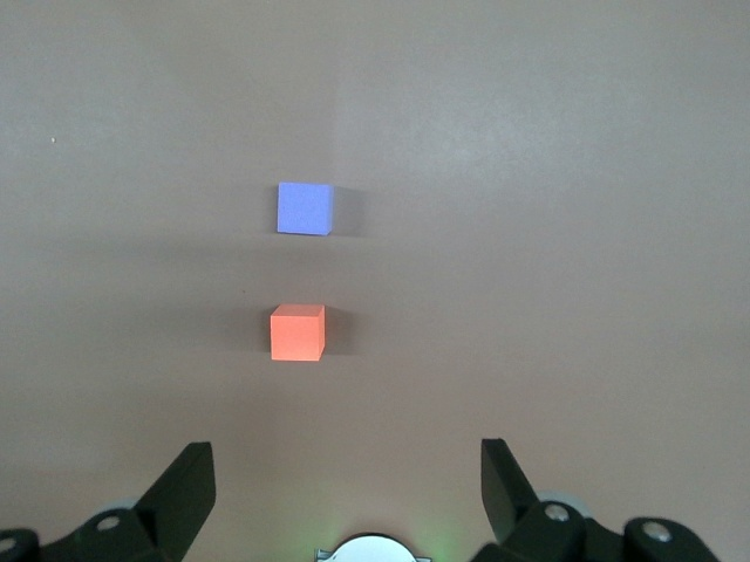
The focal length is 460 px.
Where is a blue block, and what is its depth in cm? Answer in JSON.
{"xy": [306, 204], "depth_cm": 54.5}
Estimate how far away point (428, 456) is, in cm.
68.5
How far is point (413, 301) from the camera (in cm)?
63.4
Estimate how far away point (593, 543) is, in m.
0.099
